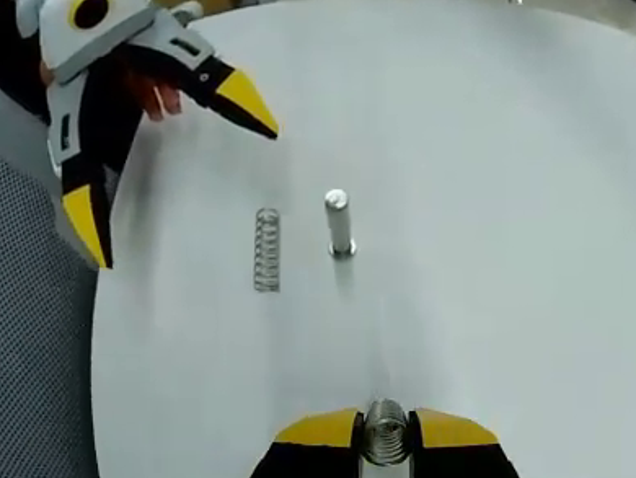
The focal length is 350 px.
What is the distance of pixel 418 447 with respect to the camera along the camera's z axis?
0.252 feet

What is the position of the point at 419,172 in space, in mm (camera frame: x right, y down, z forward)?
(73, -50, 241)

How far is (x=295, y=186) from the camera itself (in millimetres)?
247

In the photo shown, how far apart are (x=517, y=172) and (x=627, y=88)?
0.915 feet

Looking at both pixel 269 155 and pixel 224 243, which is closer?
pixel 224 243

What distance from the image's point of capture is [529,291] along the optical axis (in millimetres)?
190

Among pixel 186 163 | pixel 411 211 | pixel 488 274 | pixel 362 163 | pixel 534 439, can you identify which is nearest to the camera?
pixel 534 439

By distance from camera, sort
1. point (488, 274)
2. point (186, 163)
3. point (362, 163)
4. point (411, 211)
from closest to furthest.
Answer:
1. point (488, 274)
2. point (411, 211)
3. point (362, 163)
4. point (186, 163)

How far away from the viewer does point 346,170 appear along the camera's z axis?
0.248 metres

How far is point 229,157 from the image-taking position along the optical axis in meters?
0.269

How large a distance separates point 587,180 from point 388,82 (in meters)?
0.198

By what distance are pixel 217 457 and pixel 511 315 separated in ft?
0.653

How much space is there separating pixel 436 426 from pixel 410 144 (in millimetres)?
215

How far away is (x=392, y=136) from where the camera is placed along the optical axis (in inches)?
10.23

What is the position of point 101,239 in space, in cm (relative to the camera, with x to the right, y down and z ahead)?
(-12.4, -0.2, 17.0)

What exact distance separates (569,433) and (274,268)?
21.6cm

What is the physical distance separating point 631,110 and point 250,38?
0.465 meters

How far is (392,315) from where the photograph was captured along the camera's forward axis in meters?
0.196

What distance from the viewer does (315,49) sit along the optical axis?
1.081ft

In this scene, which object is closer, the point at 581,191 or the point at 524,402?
the point at 524,402

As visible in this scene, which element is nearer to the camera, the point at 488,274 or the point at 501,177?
the point at 488,274

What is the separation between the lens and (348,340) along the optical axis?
7.58 inches

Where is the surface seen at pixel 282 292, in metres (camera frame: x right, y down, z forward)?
(-0.022, 0.033, 0.211)
